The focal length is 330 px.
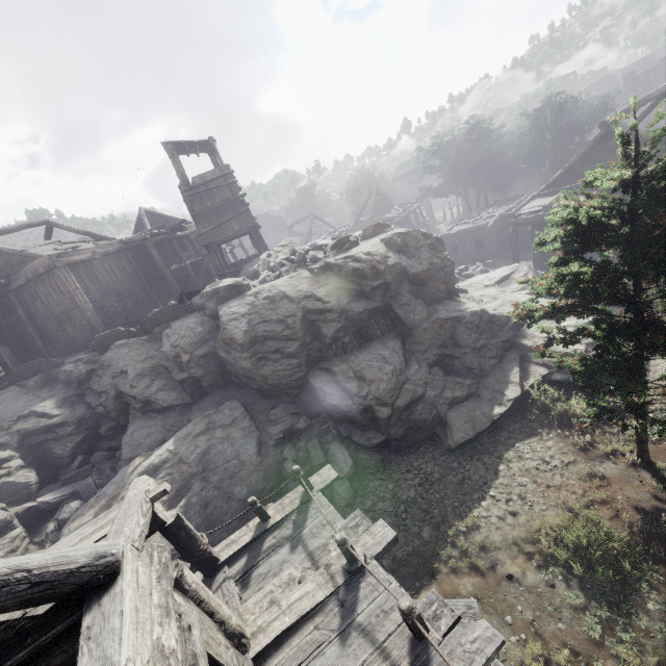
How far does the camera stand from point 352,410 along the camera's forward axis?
11492mm

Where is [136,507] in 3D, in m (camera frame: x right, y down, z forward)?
(-2.77, 2.46, 4.70)

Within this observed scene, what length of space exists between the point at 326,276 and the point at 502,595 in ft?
37.2

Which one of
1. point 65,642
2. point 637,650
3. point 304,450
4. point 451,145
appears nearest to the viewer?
point 65,642

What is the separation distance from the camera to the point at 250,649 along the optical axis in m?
5.06

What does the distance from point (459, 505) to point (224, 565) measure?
19.9 feet

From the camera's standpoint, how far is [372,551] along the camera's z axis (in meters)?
5.99

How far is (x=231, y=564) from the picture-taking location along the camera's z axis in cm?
688

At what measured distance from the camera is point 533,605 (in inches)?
263

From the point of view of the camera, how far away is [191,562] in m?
6.42

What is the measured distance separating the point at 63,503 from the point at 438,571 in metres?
14.6

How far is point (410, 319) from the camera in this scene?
13.4m

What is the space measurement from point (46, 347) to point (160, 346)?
11.2 meters

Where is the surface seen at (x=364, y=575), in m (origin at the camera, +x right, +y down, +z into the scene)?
(0.54, 4.12, 5.64)

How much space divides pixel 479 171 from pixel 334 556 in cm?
4685

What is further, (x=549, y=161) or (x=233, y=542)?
(x=549, y=161)

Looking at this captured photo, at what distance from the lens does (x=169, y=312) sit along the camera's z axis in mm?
17203

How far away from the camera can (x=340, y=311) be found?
42.6ft

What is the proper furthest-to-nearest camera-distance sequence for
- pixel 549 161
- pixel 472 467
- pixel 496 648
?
pixel 549 161, pixel 472 467, pixel 496 648

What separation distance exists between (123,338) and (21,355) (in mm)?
10696

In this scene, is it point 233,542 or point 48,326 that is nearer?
point 233,542

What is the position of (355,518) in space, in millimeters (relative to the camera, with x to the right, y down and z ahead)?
(462, 3833, 6871)

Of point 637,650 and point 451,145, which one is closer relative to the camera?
point 637,650
